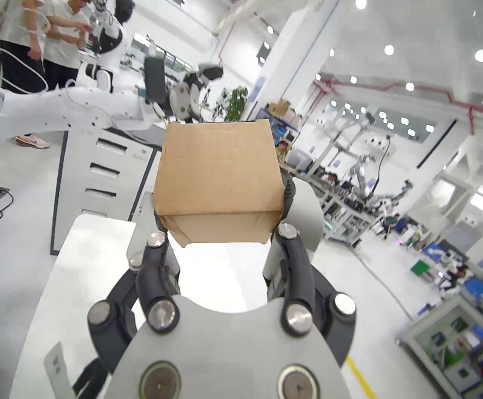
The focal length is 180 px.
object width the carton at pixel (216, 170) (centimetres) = 7.3
